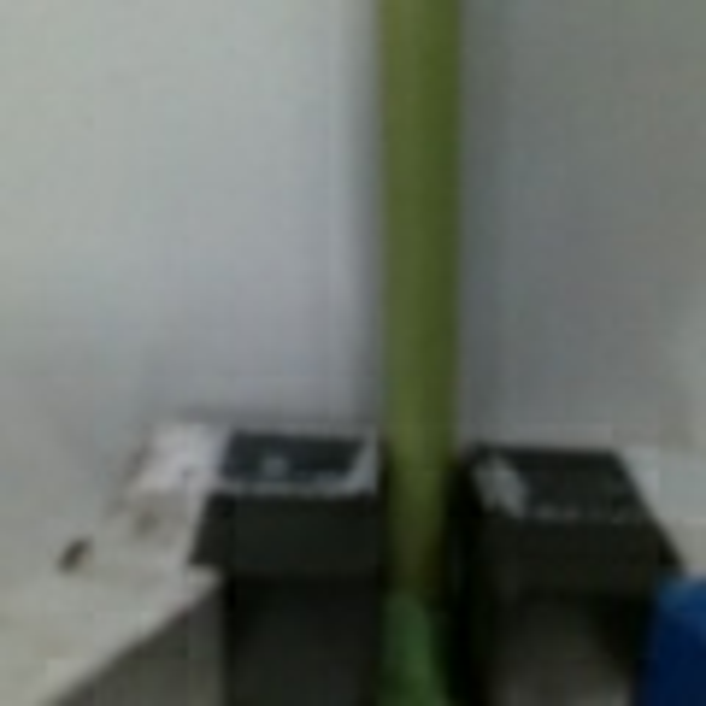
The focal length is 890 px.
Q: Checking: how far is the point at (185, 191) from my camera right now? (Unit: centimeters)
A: 10.4 cm.
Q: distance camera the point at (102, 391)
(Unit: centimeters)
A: 10.4 cm.
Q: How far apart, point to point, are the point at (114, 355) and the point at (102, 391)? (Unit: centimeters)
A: 0.4 cm.
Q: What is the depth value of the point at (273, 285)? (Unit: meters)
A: 0.104 m.
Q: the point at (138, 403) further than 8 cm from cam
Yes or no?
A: Yes.
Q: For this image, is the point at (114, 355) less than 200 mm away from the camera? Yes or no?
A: Yes.
